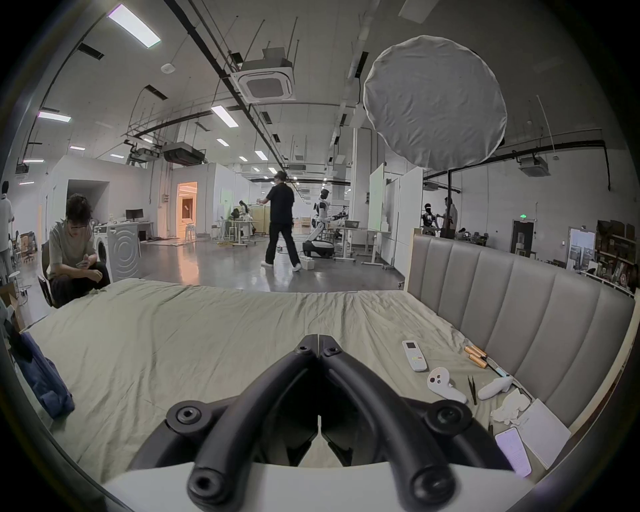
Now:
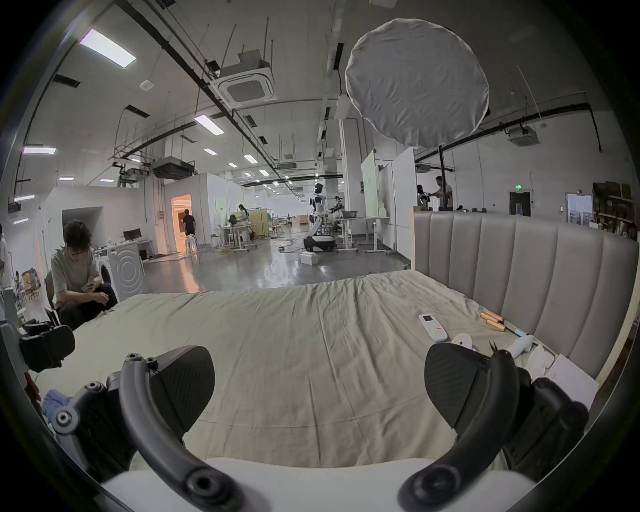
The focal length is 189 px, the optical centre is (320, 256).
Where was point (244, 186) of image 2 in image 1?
[251, 181]
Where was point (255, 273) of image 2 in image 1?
[251, 270]
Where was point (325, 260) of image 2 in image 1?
[321, 266]
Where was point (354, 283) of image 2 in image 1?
[344, 297]
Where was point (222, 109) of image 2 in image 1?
[239, 102]
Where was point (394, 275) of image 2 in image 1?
[386, 294]
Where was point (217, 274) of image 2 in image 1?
[213, 266]
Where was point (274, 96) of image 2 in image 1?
[292, 96]
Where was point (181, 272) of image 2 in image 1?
[177, 259]
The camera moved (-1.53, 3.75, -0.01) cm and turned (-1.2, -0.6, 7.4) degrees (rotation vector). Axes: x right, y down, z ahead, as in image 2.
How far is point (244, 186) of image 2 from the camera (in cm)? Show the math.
In image 1: (251, 181)
Lens distortion: too large to triangulate
Depth ≈ 690.6 cm
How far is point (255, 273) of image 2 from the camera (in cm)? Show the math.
In image 1: (251, 270)
Lens distortion: small
Corrected for the turn = (251, 270) rotated by (1.2, 0.6, -7.4) degrees = (255, 275)
Disparity in y = 275 - 273 = 2 px, too small to triangulate
Depth ≈ 309.3 cm
